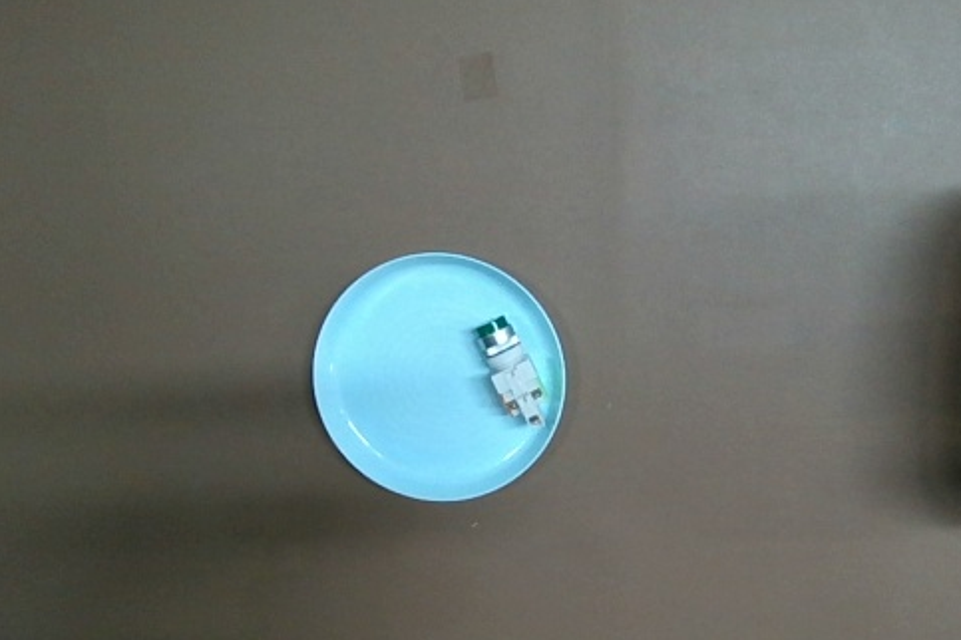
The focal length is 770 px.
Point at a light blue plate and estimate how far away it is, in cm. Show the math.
Position in the image: (412, 410)
Edges: (350, 288), (527, 465)
Size in the image = √((527 − 350)² + (465 − 288)²) = 250 px
Real size ≈ 18.3 cm
Depth = focal length × real size / size in the image = 770 × 18.3 / 250 = 56.4 cm
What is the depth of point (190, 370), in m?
0.581
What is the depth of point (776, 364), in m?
0.571
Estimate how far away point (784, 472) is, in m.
0.587
